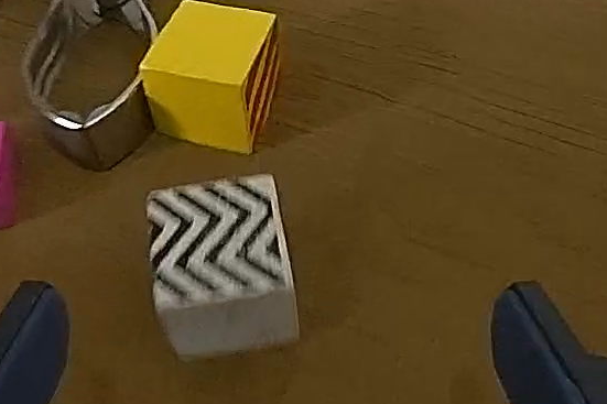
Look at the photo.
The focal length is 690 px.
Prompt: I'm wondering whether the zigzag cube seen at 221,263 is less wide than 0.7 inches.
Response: no

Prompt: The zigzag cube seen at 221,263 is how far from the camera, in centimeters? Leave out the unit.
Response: 13.5

